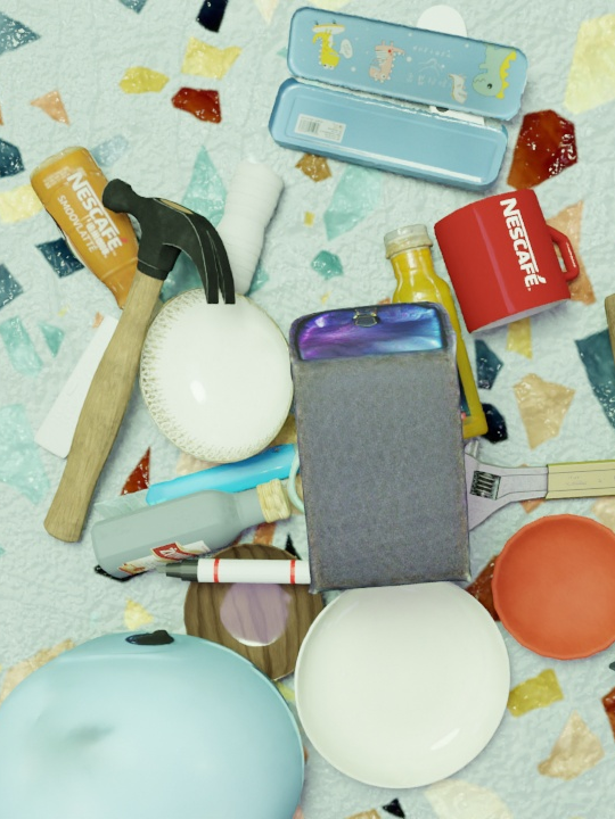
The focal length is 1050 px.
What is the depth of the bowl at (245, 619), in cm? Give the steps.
Opposite edges: (191, 582), (302, 642)
Real span ≈ 10.9 cm
Apparent span = √((302 − 191)² + (642 − 582)²) = 126 px
Distance = focal length × real span ÷ apparent span = 1050 × 10.9 ÷ 126 = 90.8 cm
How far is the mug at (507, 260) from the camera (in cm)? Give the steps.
Opposite edges: (449, 280), (569, 238)
Real span ≈ 10.6 cm
Apparent span = √((569 − 449)² + (280 − 238)²) = 127 px
Distance = focal length × real span ÷ apparent span = 1050 × 10.6 ÷ 127 = 87.6 cm
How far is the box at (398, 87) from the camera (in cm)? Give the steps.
Opposite edges: (286, 59), (519, 108)
Real span ≈ 20.4 cm
Apparent span = √((519 − 286)² + (108 − 59)²) = 238 px
Distance = focal length × real span ÷ apparent span = 1050 × 20.4 ÷ 238 = 90.0 cm
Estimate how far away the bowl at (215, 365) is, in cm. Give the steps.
Opposite edges: (199, 288), (201, 460)
Real span ≈ 14.5 cm
Apparent span = √((201 − 199)² + (460 − 288)²) = 172 px
Distance = focal length × real span ÷ apparent span = 1050 × 14.5 ÷ 172 = 88.5 cm
